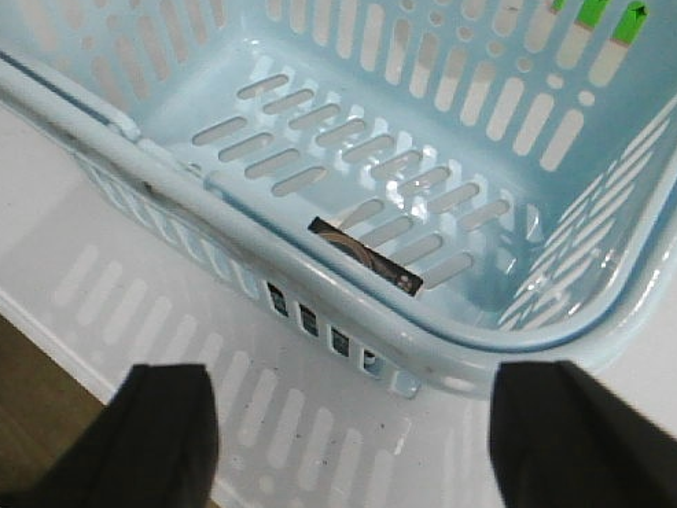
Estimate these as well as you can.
Prompt: How far off is the spot at pixel (415, 302) from whoever took this picture?
Response: 8.1 inches

Prompt: Would you say the spot at pixel (7, 157) is behind the spot at pixel (338, 464), depth-wise, from the camera's view? Reply YES or NO.
Response: YES

Prompt: What's the depth of the spot at pixel (503, 257) in this frame?
Response: 16.3 inches

Prompt: For this image, determine the depth of the spot at pixel (105, 201).
Response: 16.8 inches

Prompt: What's the spatial distance between the spot at pixel (426, 260) and the spot at pixel (338, 464)?
Response: 5.1 inches

